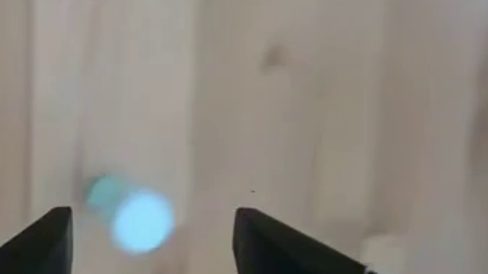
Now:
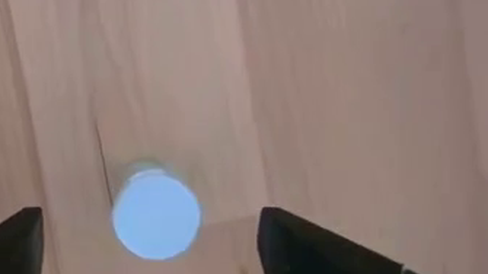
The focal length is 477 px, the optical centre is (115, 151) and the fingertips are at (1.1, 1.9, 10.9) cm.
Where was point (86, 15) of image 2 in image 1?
[90, 57]
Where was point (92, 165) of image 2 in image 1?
[71, 170]
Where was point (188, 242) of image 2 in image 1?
[163, 245]
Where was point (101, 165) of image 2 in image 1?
[77, 172]
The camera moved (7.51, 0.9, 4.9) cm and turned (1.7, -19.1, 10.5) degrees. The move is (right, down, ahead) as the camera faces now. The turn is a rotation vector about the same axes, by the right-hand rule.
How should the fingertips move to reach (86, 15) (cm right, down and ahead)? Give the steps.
In image 1: (90, 57)
Lens distortion: small
With the camera's turn undone = (90, 57) rotated by (-1.7, 19.1, -10.5) degrees = (235, 60)
Parallax in x = 235 - 86 = 149 px
Pixels from centre = 235 - 115 = 120 px
Depth = (focal length * move right - pixels from centre * move ahead) / parallax = (477 * 7.51 - 120 * 4.9) / 149 = (3582.27 - 588) / 149 = 2994.27 / 149 = 20.1 cm
Right of the camera = (x - centre x) * depth / focal length = (86 - 115) * 20.1 / 477 = -1.2 cm
Down from the camera = (y - centre y) * depth / focal length = (15 - 151) * 20.1 / 477 = -5.7 cm
Offset = (right, down, depth) - fingertips = (-1.2, -5.7, 20.1) - (1.1, 1.9, 10.9) = (-2.3, -7.6, 9.2) cm
Between the fingers? no
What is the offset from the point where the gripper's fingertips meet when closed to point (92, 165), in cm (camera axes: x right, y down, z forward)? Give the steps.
In image 1: (71, 170)
Lens distortion: small
With the camera's turn undone = (71, 170) rotated by (-1.7, 19.1, -10.5) degrees = (237, 178)
Parallax in x = 237 - 92 = 145 px
Pixels from centre = 237 - 115 = 122 px
Depth = (focal length * move right - pixels from centre * move ahead) / parallax = (477 * 7.51 - 122 * 4.9) / 145 = (3582.27 - 597.8) / 145 = 2984.47 / 145 = 20.6 cm
Right of the camera = (x - centre x) * depth / focal length = (92 - 115) * 20.6 / 477 = -1.0 cm
Down from the camera = (y - centre y) * depth / focal length = (165 - 151) * 20.6 / 477 = 0.6 cm
Offset = (right, down, depth) - fingertips = (-1.0, 0.6, 20.6) - (1.1, 1.9, 10.9) = (-2.1, -1.3, 9.7) cm
Between the fingers? no
